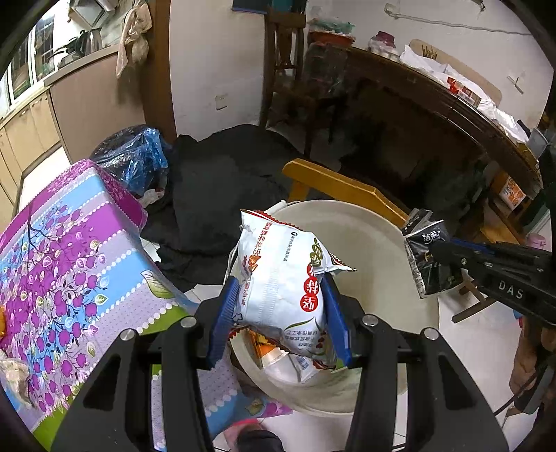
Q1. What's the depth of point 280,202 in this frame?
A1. 287 millimetres

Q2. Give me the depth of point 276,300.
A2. 96 millimetres

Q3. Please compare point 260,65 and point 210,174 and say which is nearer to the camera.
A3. point 210,174

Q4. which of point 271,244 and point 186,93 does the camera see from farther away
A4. point 186,93

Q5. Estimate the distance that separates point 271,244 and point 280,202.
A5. 181 millimetres

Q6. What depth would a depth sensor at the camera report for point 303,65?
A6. 1204 millimetres

